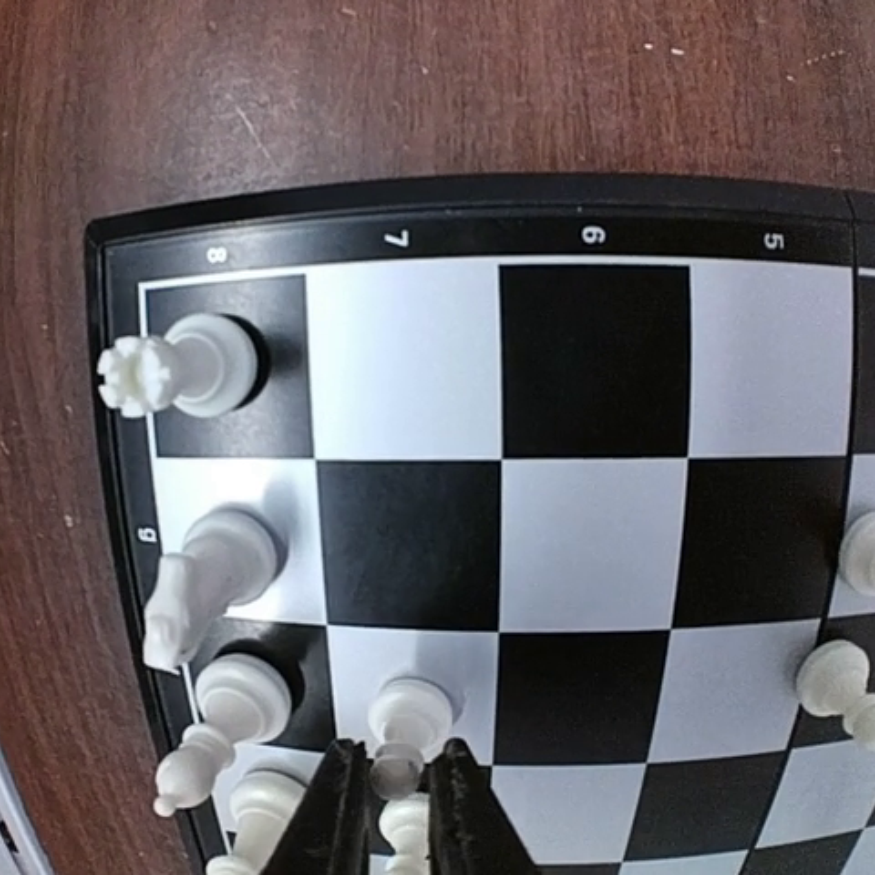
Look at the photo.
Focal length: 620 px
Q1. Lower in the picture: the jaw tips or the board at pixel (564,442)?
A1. In the picture, the jaw tips appear lower than the board at pixel (564,442).

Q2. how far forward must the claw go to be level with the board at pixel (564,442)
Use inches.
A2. The remaining forward travel before the fingers are even with the board at pixel (564,442) is 1.0 inches.

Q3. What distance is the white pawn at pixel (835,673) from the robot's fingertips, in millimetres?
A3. The white pawn at pixel (835,673) lies roughly 82 millimetres from the fingertips.

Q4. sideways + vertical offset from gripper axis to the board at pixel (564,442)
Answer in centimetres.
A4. The in-plane displacement from the gripper axis to the board at pixel (564,442) amounts to 2.7 centimetres right and 4.6 centimetres up.

